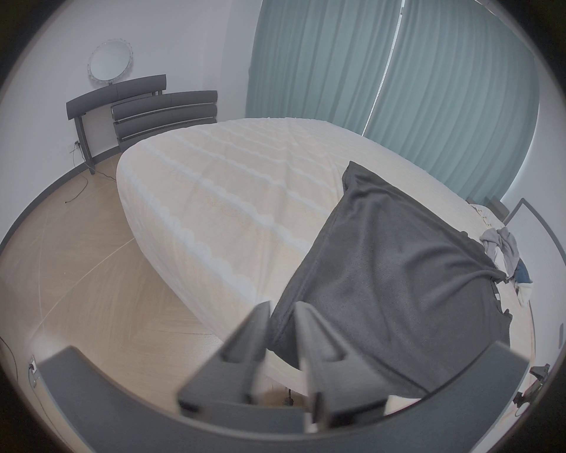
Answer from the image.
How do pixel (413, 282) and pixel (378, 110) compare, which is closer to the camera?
Pretty sure it's pixel (413, 282).
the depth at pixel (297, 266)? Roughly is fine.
Roughly 15 cm from the viewpoint.
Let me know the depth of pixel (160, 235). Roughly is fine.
Around 17 cm.
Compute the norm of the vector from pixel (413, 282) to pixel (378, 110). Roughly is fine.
The distance is about 169 cm.
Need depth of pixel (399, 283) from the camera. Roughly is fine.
Pixel (399, 283) sits about 15 cm away.
